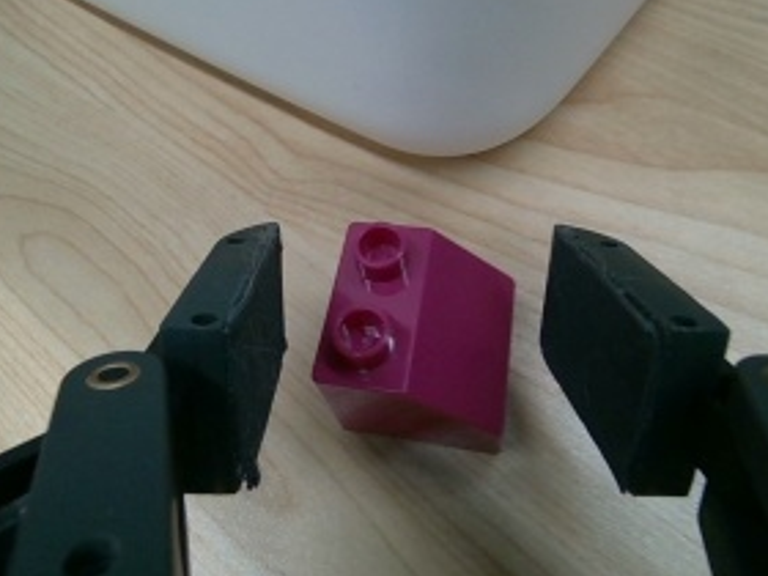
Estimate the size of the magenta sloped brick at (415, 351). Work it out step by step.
Real size ≈ 3.8 cm
Opposite edges: (402, 436), (435, 233)
Apparent size = sqrt((435 - 402)^2 + (436 - 233)^2) = 206 px
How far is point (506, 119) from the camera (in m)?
0.132
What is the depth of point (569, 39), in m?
0.125
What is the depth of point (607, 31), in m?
0.141
